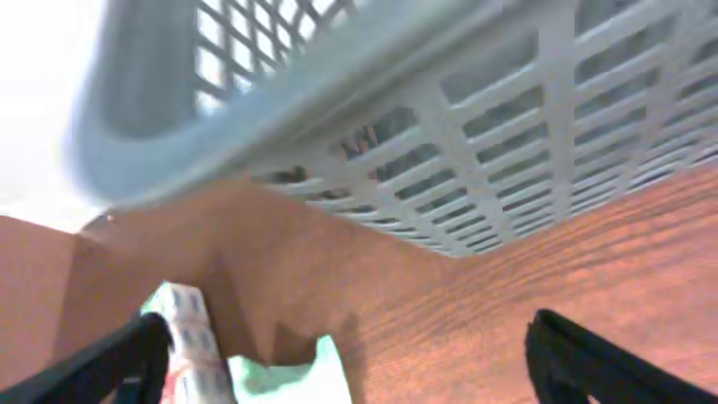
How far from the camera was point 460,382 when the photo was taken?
285mm

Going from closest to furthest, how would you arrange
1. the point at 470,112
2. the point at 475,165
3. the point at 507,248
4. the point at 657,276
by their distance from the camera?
the point at 470,112 → the point at 475,165 → the point at 657,276 → the point at 507,248

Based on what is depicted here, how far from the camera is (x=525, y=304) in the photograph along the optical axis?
0.28 metres

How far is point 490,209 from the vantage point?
0.656 feet

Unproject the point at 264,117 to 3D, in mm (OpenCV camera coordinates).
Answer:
(-21, -19, 79)

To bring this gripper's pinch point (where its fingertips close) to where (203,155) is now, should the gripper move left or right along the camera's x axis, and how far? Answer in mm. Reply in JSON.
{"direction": "left", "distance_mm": 35}

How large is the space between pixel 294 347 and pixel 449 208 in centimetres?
26.6

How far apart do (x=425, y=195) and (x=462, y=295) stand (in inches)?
7.08

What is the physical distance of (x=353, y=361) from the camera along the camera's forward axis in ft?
1.10

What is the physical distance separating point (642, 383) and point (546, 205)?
0.607ft

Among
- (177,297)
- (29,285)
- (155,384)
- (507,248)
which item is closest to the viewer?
(155,384)

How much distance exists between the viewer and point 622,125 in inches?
6.08

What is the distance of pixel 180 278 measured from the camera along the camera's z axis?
1.676ft

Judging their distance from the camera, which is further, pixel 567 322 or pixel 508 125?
pixel 508 125

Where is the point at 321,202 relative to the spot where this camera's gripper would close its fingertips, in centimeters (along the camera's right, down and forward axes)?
(-1.4, -3.4, 4.8)

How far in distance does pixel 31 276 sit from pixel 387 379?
67.2 centimetres

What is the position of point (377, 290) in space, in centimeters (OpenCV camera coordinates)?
(1.7, 8.3, 35.0)

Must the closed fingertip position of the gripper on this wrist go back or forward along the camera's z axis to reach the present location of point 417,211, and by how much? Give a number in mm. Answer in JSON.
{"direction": "forward", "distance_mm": 76}

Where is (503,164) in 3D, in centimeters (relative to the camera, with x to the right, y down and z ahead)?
(6.1, -1.6, 15.5)

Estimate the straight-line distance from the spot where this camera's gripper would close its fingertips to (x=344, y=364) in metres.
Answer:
0.27

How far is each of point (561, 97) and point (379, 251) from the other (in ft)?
0.87

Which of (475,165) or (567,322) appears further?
(475,165)

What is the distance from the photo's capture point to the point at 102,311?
580 millimetres

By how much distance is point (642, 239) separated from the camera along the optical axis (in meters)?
0.26

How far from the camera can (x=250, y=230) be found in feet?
1.55

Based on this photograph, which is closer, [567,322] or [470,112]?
[567,322]
